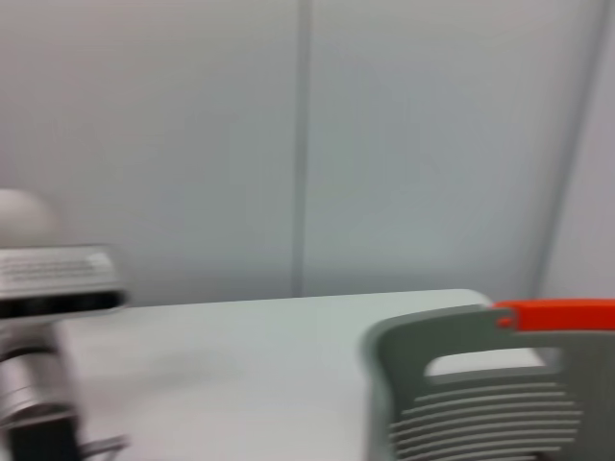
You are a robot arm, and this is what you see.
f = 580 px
Prompt: am i right that the spot at (409, 194) is further from camera than the spot at (128, 29)
Yes or no?
Response: yes

Prompt: am i right that the spot at (589, 440) is further from camera than the spot at (261, 296)
Yes or no?
Response: no

Prompt: Please report the distance between the lens and the spot at (558, 214). Use a full sentence.
Response: Looking through the camera, the spot at (558, 214) is about 81.9 cm away.

Prompt: depth of the spot at (410, 257)
Use a full sentence.
Response: From where the picture was taken, the spot at (410, 257) is about 81.7 cm away.

Prompt: What's the distance between the spot at (589, 440) and the spot at (558, 214)? Use a full sentence.
Response: The vector from the spot at (589, 440) to the spot at (558, 214) has a length of 39.1 cm.

Prompt: Guess how far the spot at (443, 133) is from the lens. Use a full sentence.
Response: From the lens, the spot at (443, 133) is about 73.2 cm away.

Prompt: Please estimate how far the spot at (410, 257) lies from the spot at (443, 133). Use a full sentence.
Response: In the real scene, the spot at (410, 257) and the spot at (443, 133) are separated by 18.2 cm, point to point.

